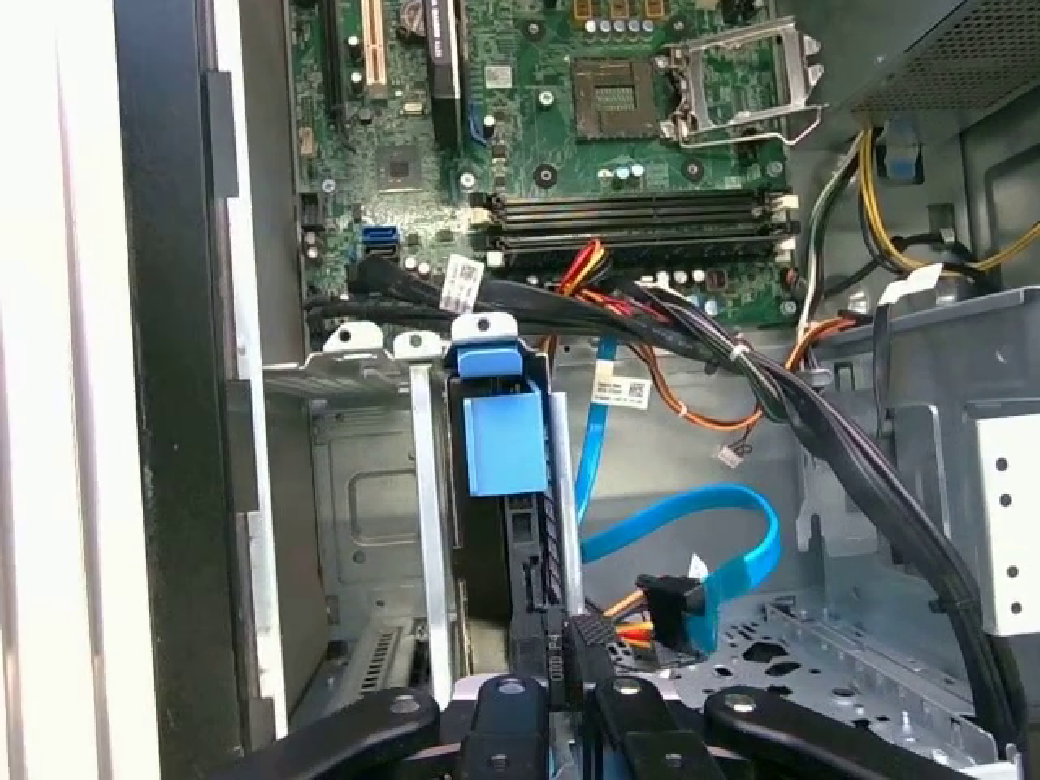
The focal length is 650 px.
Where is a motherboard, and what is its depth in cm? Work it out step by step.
Pixel: (493, 130)
Endpoints: (298, 162), (785, 162)
Apparent size = 785 - 298 = 487 px
Real size ~ 24.2 cm
Distance = focal length * real size / apparent size = 650 * 24.2 / 487 = 32.3 cm
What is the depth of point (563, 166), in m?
0.319
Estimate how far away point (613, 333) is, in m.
0.256
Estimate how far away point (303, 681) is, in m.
0.243
